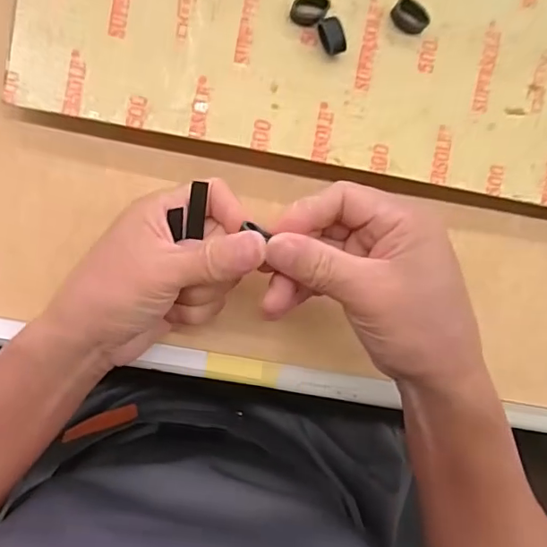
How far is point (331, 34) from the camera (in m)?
0.29
